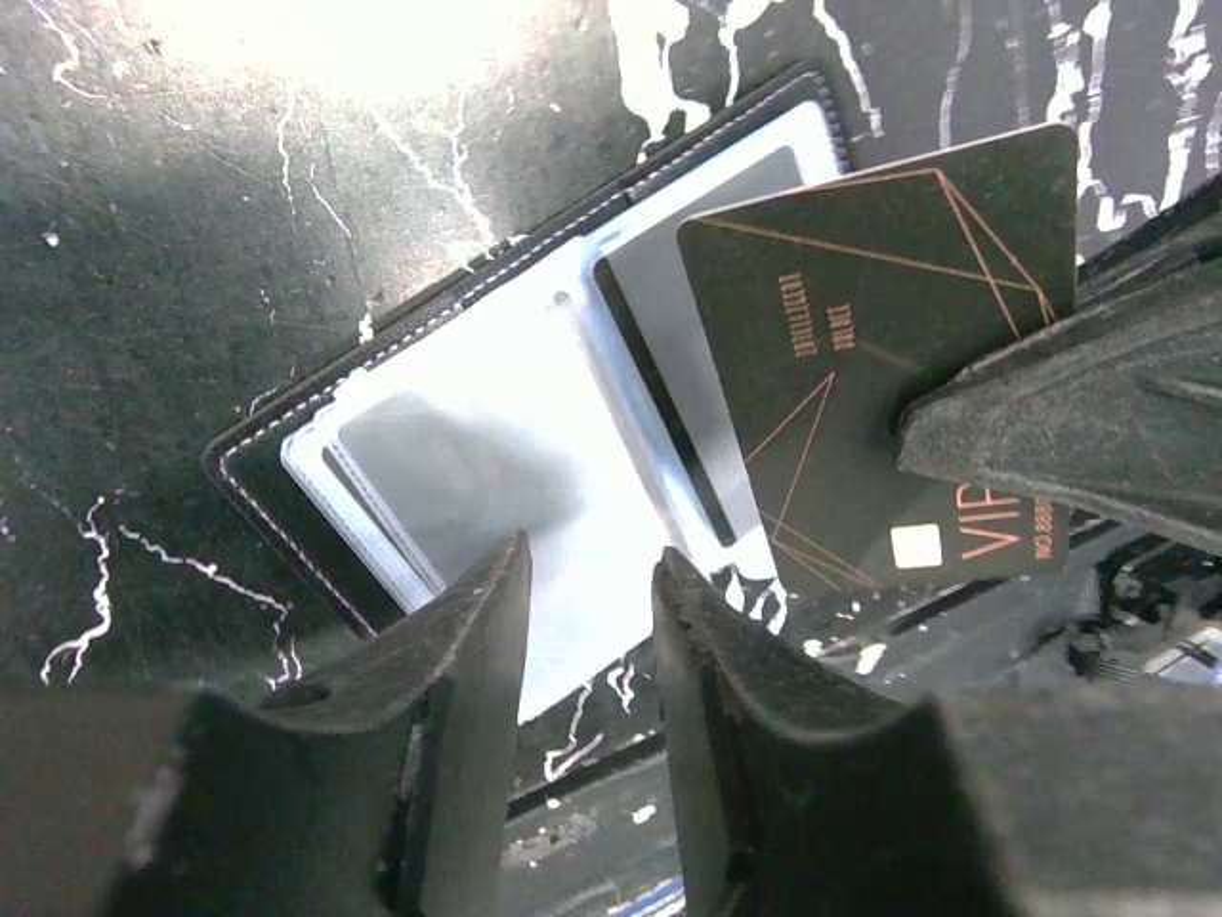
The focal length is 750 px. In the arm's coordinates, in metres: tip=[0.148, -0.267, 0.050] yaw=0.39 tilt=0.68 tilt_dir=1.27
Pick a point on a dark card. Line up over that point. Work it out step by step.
Dark card: pixel (846, 295)
Going straight down, the gripper lands at: (545, 516)
Error right in the picture ~ 0.029 m
Error up in the picture ~ 0.054 m
Picture right, in the arm's axes = (cos(yaw), sin(yaw)) = (cos(0.39), sin(0.39)) = (0.925, 0.380)
Picture up, in the arm's axes = (-sin(yaw), cos(yaw)) = (-0.380, 0.925)
Move = error right * picture right + error up * picture up = 0.029 * (0.925, 0.380) + 0.054 * (-0.380, 0.925) = (0.006, 0.061) m
New position = tip + move = (0.148, -0.267) + (0.006, 0.061) = (0.154, -0.206) m
Distance to move = sqrt(0.006**2 + 0.061**2) = 0.061 m
Already lined up (within 0.02 m)? 0.061 >= 0.02, so no
